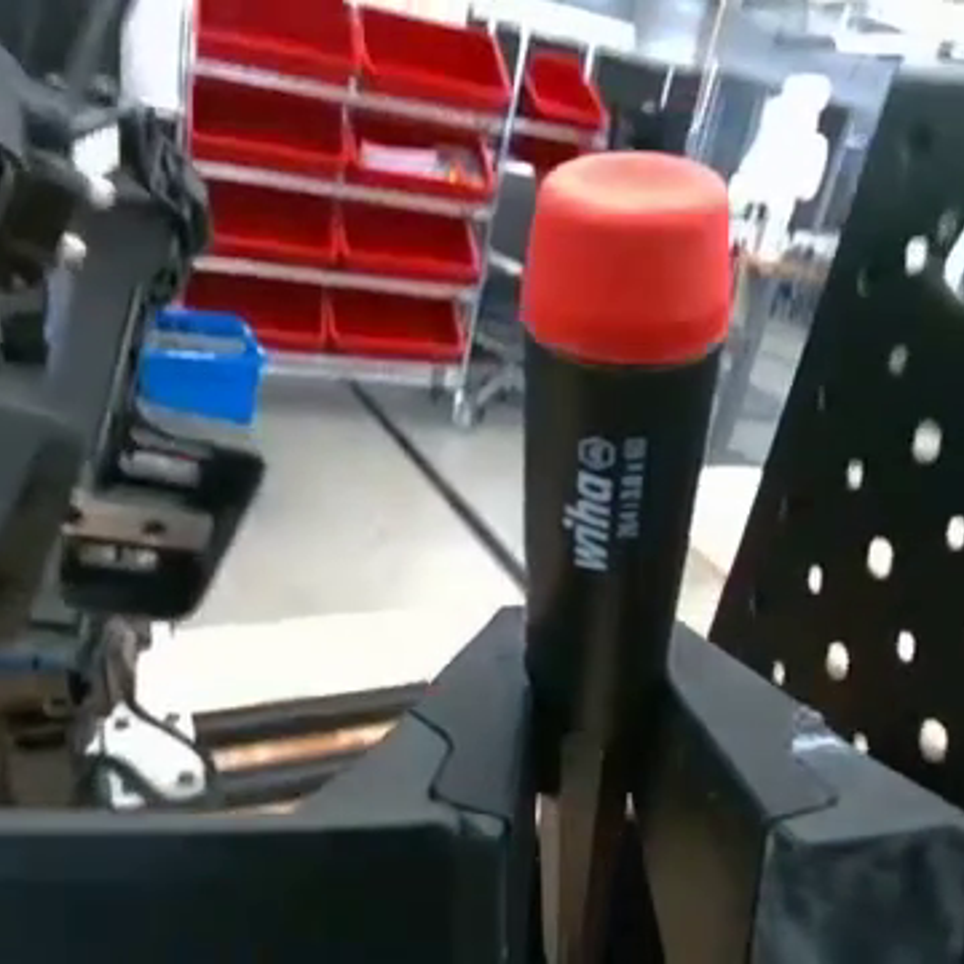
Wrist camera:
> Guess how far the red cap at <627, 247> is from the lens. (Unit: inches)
About 2.2 inches from the camera.
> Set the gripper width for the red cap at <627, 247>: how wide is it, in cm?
About 1.4 centimetres, judging by the image.
